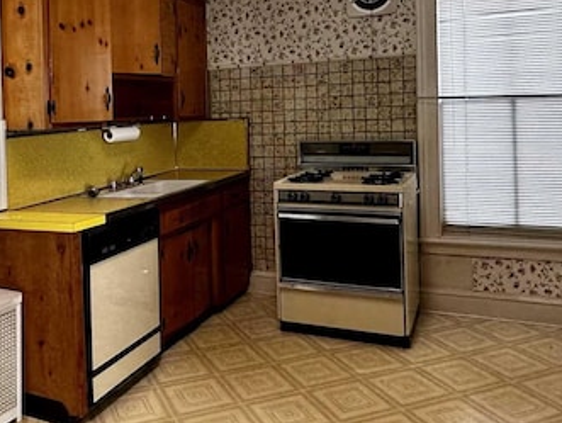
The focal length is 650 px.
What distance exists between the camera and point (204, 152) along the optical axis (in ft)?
15.8

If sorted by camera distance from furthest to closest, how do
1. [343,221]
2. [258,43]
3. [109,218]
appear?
[258,43]
[343,221]
[109,218]

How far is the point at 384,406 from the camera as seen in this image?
306 cm

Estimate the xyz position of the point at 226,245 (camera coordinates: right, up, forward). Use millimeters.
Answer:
(-375, -226, 4375)

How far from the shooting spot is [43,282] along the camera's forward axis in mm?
2746

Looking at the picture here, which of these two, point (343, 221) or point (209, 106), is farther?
point (209, 106)

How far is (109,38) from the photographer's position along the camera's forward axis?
3.37m

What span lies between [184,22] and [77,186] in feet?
4.76

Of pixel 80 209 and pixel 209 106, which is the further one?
pixel 209 106

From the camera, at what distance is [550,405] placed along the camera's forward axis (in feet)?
10.1

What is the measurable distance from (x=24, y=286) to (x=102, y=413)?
0.68m

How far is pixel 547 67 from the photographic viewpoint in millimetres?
4051

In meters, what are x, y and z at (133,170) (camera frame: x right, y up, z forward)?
(-0.99, 0.27, 4.23)

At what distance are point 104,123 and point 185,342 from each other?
1375 millimetres

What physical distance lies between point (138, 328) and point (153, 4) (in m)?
1.94

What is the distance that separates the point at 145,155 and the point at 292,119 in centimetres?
107

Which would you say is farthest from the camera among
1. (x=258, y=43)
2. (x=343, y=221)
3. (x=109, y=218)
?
(x=258, y=43)

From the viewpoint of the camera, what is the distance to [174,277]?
3.65 meters

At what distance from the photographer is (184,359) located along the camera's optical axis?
3577mm

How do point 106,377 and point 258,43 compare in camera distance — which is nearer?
point 106,377

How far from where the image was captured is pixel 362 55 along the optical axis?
14.2 feet

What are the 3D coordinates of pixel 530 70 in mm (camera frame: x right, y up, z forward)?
(1505, 864, 4087)

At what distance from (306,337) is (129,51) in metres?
1.99
